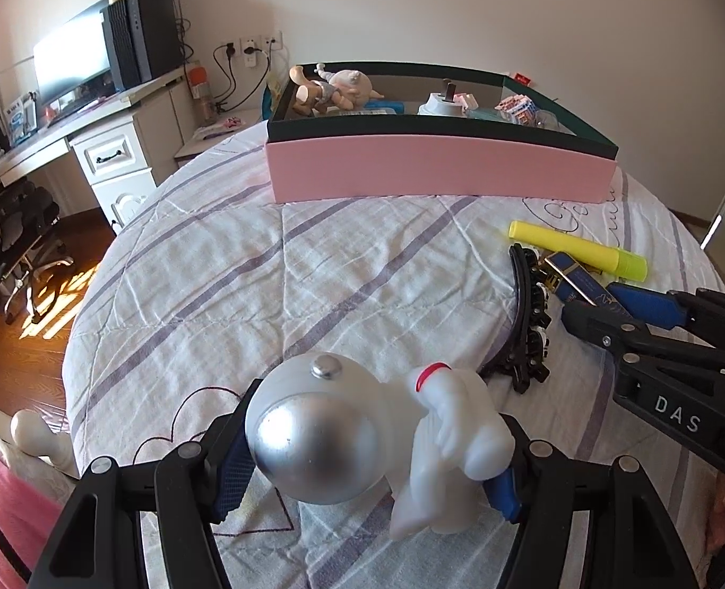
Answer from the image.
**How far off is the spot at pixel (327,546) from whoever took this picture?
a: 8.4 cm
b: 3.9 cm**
a

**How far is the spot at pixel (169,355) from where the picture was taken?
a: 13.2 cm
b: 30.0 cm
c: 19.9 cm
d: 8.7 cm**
a

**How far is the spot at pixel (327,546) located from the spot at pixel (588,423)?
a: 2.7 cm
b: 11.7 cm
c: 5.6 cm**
b

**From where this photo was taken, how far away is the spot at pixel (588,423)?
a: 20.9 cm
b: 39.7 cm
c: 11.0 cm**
c

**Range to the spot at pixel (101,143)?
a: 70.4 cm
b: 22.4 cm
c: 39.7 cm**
a

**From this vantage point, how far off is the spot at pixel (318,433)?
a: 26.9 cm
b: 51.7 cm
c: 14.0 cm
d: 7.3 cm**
d

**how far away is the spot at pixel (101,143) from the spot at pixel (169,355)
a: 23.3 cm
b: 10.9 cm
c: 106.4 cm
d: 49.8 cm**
c

